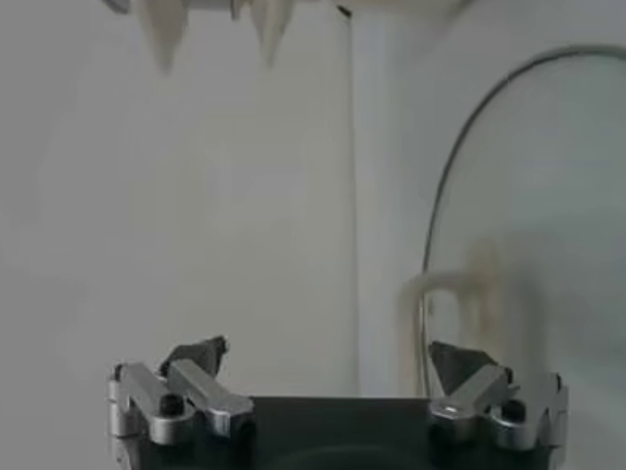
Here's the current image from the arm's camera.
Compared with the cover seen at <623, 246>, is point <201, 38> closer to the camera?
No.
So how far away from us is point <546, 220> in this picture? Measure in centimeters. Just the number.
25.9
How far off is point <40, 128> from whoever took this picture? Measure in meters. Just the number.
0.615
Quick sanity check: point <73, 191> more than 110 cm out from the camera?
No.
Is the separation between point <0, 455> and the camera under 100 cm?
Yes.
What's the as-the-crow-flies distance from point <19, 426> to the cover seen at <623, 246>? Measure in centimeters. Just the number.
65.3
